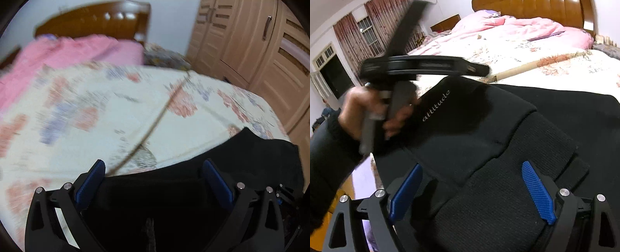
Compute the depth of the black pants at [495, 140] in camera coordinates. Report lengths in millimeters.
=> 132 mm from the camera.
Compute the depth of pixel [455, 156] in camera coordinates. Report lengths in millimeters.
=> 137 mm from the camera.
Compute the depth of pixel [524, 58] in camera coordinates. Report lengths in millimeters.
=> 301 mm from the camera.
